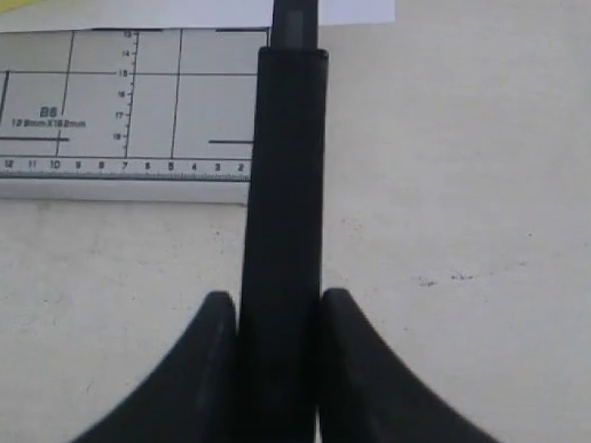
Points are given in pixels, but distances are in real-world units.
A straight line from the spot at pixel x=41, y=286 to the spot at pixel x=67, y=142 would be 2.9 inches long.
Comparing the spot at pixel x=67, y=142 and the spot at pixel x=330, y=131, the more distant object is the spot at pixel x=330, y=131.
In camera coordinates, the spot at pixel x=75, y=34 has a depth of 10.0 inches.
